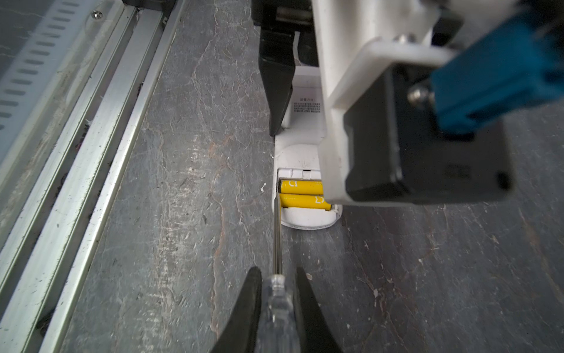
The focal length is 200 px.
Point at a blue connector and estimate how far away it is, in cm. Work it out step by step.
Location: (506, 74)
Endpoints: (480, 40), (509, 111)
Size in the image = sqrt((509 - 480)^2 + (111 - 40)^2) = 77 px
Real size ≈ 1.4 cm
Distance from the camera = focal length * real size / size in the image = 200 * 1.4 / 77 = 3.6 cm
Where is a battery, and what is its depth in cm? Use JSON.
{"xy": [306, 201], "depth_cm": 15.5}
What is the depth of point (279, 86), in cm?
12.0
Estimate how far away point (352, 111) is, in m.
0.07
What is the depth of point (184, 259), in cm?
14.9
